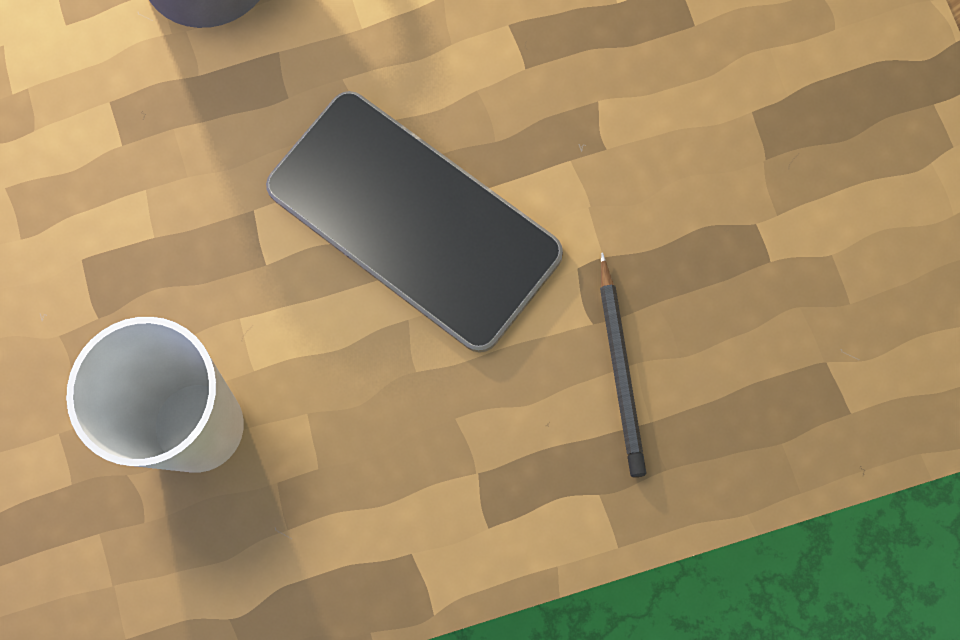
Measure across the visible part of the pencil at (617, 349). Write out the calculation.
True size ~ 11.7 cm
Edge pixels: (602, 253), (638, 476)
Apparent size = sqrt((638 - 602)**2 + (476 - 253)**2) = 226 px
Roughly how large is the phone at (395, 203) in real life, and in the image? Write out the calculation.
True size ~ 15.3 cm
Edge pixels: (303, 134), (527, 304)
Apparent size = sqrt((527 - 303)**2 + (304 - 134)**2) = 281 px
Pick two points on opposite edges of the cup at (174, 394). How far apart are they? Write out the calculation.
True size ~ 8.2 cm
Edge pixels: (68, 383), (236, 401)
Apparent size = sqrt((236 - 68)**2 + (401 - 383)**2) = 169 px
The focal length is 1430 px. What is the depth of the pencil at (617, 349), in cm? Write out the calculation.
Depth = focal length * true size / apparent size = 1430 * 11.7 / 226 = 74.0 cm
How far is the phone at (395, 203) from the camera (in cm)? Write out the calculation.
Depth = focal length * true size / apparent size = 1430 * 15.3 / 281 = 77.9 cm
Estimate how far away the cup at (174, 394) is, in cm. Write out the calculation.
Depth = focal length * true size / apparent size = 1430 * 8.2 / 169 = 69.4 cm
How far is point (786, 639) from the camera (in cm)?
135.5
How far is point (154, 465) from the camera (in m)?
0.644
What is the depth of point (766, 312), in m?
0.730
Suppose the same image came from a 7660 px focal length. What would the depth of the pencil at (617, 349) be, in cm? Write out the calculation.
Depth = focal length * true size / apparent size = 7660 * 11.7 / 226 = 396.6 cm
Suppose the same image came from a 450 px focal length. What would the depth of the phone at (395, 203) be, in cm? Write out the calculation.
Depth = focal length * true size / apparent size = 450 * 15.3 / 281 = 24.5 cm
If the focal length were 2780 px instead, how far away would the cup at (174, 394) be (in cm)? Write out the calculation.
Depth = focal length * true size / apparent size = 2780 * 8.2 / 169 = 134.9 cm
